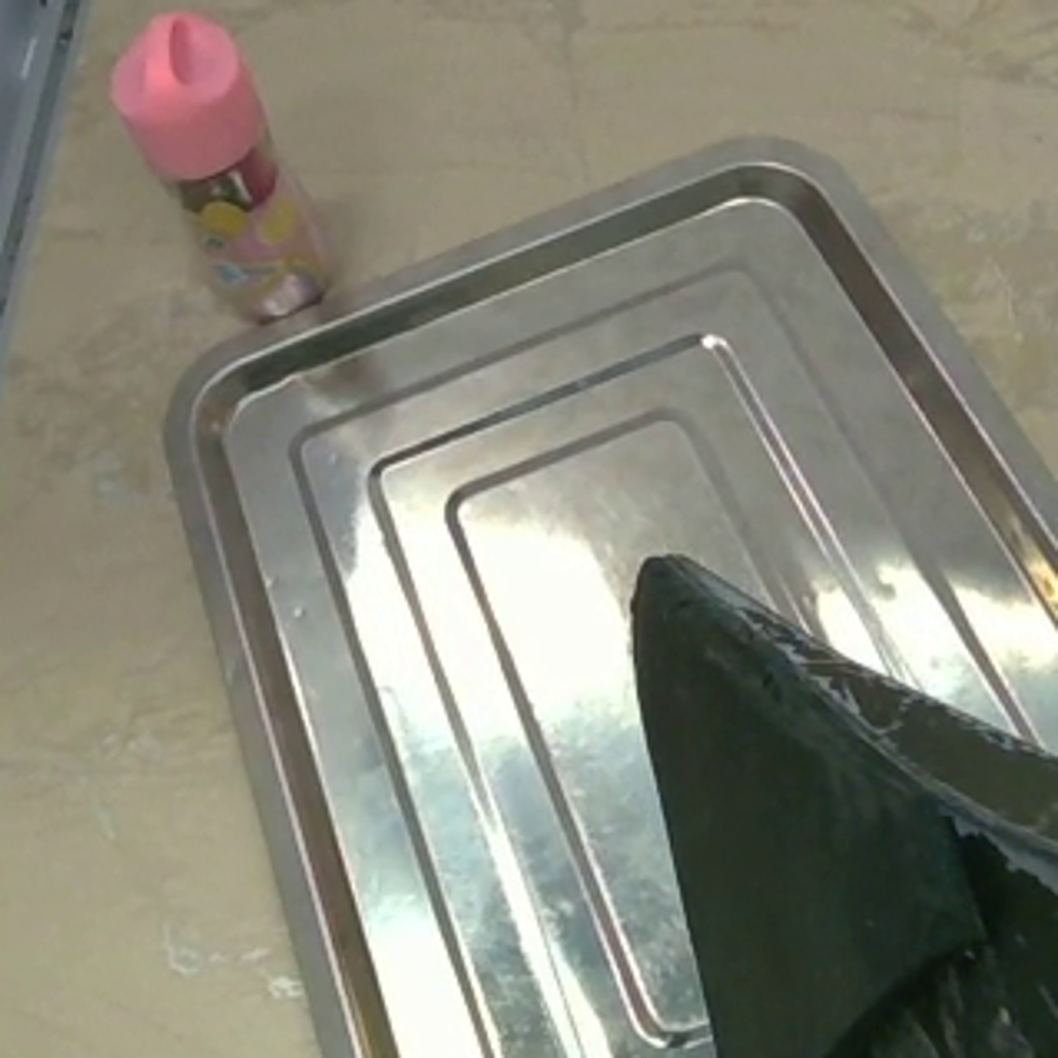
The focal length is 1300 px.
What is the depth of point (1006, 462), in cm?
39.1
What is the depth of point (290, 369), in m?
0.478
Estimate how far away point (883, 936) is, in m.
0.083
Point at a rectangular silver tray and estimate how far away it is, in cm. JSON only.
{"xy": [436, 472], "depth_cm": 44.5}
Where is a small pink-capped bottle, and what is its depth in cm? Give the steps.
Position in the image: (184, 91)
Opposite edges: (175, 189), (270, 141)
Apparent size = √((270 - 175)² + (189 - 141)²) = 106 px
True size ≈ 3.4 cm
Depth = focal length × true size / apparent size = 1300 × 3.4 / 106 = 41.7 cm
